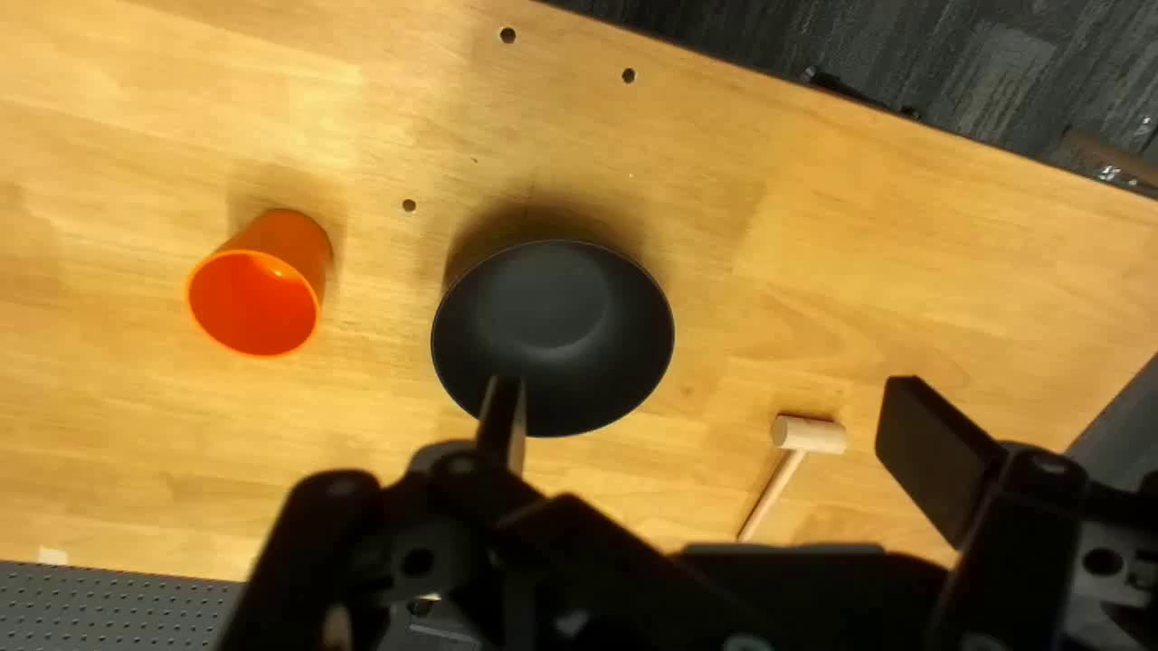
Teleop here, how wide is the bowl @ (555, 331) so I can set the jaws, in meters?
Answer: ~0.170 meters
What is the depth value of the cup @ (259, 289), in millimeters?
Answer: ~452 millimeters
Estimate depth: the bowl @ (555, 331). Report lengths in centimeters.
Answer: ~52.1 centimeters
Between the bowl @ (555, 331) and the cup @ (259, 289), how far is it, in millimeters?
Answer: ~213 millimeters
